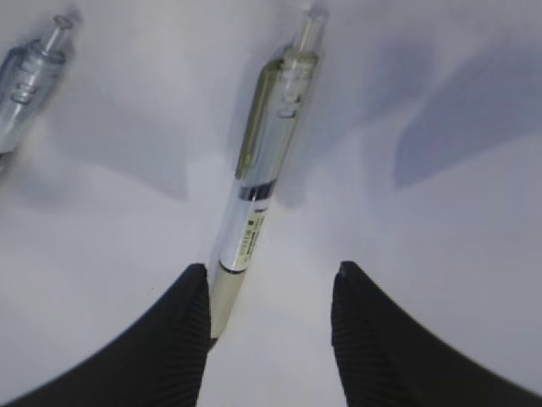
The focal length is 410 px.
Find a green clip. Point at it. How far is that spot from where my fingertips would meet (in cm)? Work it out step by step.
Where the fingertips would meet: pixel (269, 274), depth ~ 12.1 cm
Green clip: pixel (257, 116), depth ~ 13.3 cm
Forward = object depth - fingertip depth = 13.3 - 12.1 = 1.2 cm
Right of the fingertips ~ -0.4 cm
Down from the fingertips ~ -4.8 cm
Total distance = sqrt(forward**2 + right**2 + down**2) = sqrt(1.2**2 + (-0.4)**2 + (-4.8)**2) = 5.0 cm
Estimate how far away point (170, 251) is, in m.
0.173
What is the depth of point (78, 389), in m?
0.064
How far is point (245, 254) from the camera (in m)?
0.157
